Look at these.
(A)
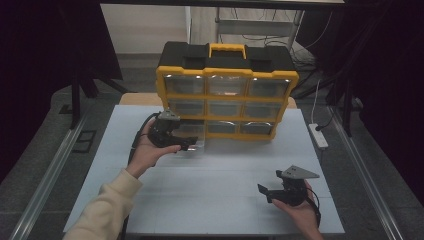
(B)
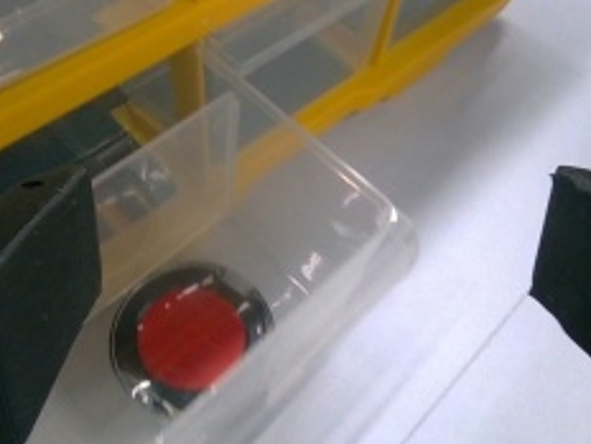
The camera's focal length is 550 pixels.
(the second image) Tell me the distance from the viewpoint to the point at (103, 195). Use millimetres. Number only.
167
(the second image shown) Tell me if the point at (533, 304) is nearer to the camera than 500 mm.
yes
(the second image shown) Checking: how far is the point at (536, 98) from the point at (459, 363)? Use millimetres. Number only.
188
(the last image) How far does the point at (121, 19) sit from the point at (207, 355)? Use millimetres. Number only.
118
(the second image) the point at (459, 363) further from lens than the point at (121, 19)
yes
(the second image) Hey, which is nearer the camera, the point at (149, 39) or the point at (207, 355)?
point at (149, 39)
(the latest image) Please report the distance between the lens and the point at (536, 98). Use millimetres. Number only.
348
